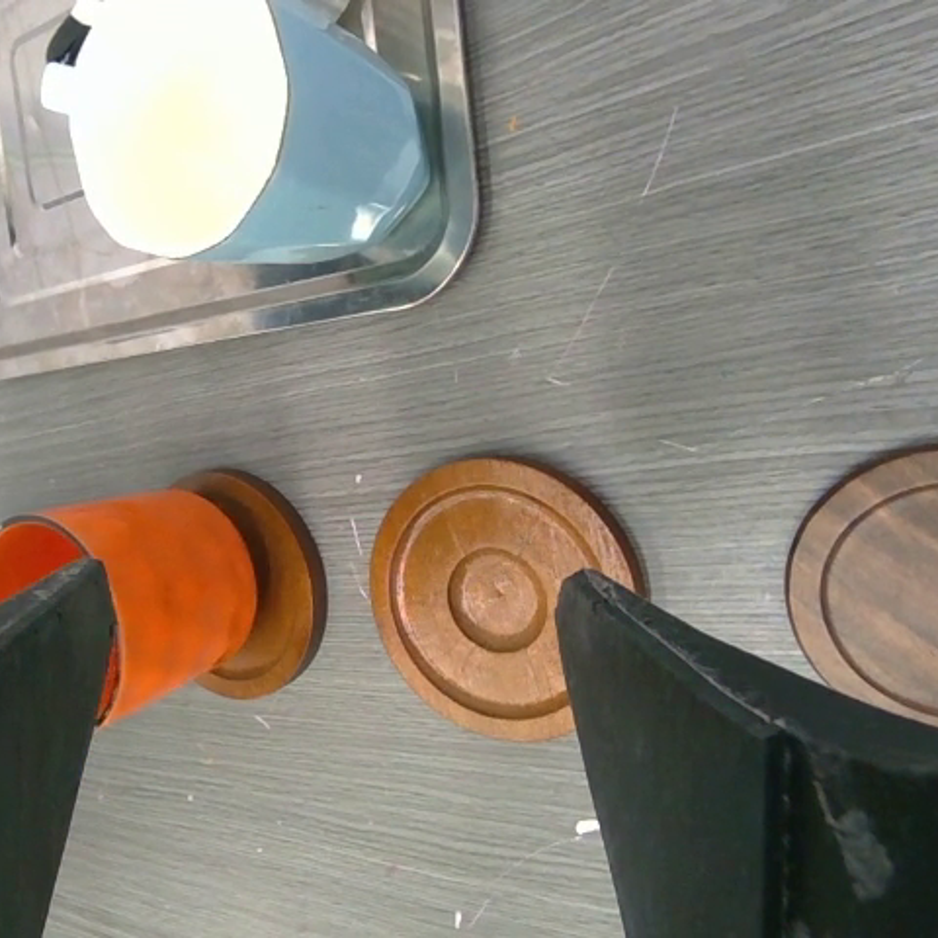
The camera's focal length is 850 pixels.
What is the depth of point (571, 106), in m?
0.286
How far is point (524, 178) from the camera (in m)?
0.299
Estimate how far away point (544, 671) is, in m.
0.314
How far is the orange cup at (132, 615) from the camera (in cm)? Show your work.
True size ≈ 8.3 cm
Edge pixels: (72, 504), (171, 688)
Size in the image = √((171 - 72)² + (688 - 504)²) = 209 px
Depth = focal length · true size / size in the image = 850 · 8.3 / 209 = 33.8 cm
